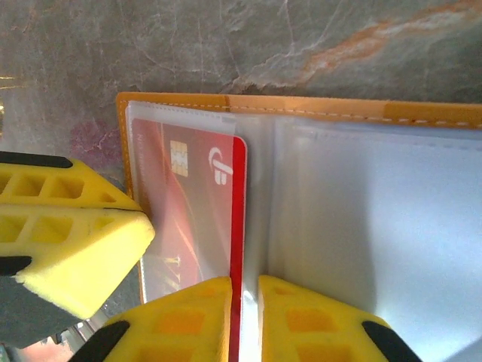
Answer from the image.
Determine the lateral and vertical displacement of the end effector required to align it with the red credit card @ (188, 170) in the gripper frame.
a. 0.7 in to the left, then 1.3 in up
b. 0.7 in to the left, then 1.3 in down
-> a. 0.7 in to the left, then 1.3 in up
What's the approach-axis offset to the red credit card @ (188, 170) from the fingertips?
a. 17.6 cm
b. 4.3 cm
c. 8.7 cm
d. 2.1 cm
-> d. 2.1 cm
